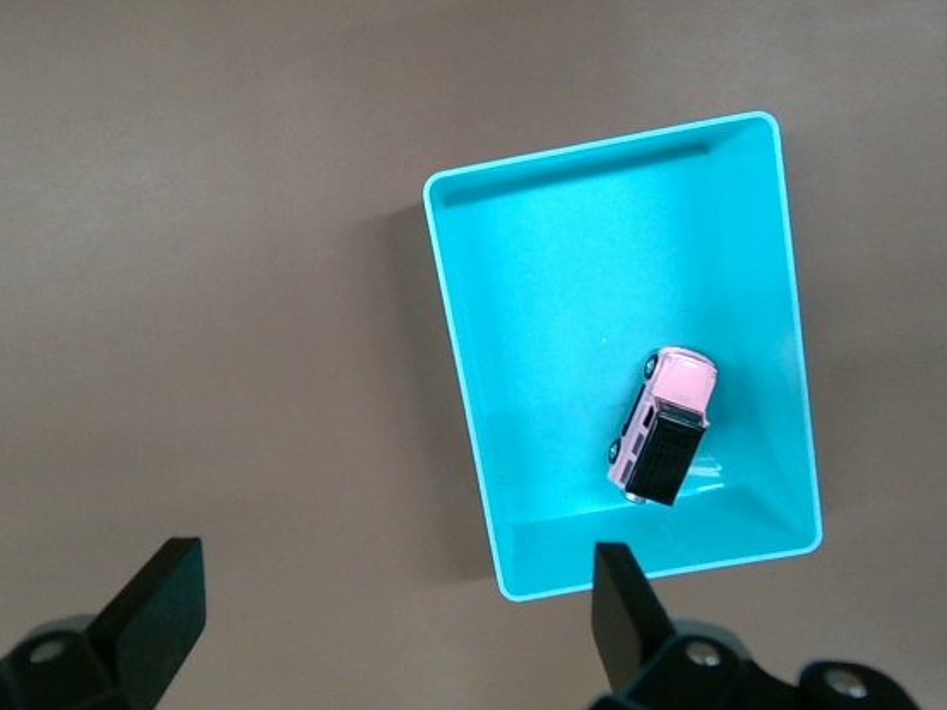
**Question:** Measure how far the turquoise bin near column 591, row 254 sits above or below the gripper's centerline in the wrist view.
**Answer:** Up 2.6 inches.

**Question:** Determine whether the pink jeep toy is within 21 inches of the end-effector fingertips. True or false?
**Answer:** True.

**Question:** How far in front of the end effector tip, along its axis, is the turquoise bin?
**Answer:** 15.4 inches.

